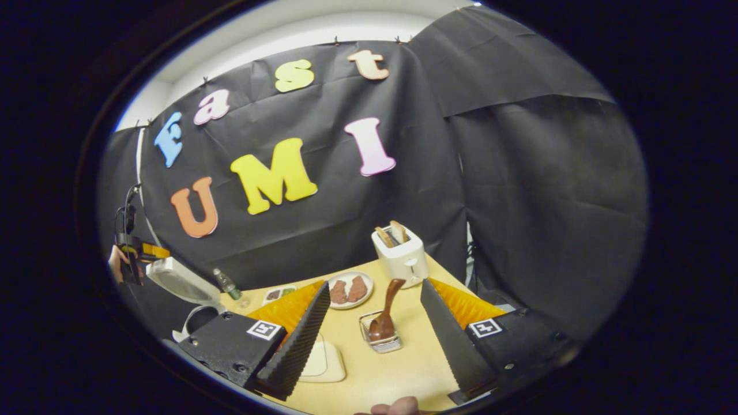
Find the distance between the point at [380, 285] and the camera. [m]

0.597

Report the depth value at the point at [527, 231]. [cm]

60.8

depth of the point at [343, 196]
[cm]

82.7

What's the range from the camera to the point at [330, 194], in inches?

32.1

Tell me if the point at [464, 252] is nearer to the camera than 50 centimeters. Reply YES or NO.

NO

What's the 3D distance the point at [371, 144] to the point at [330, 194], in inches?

12.8

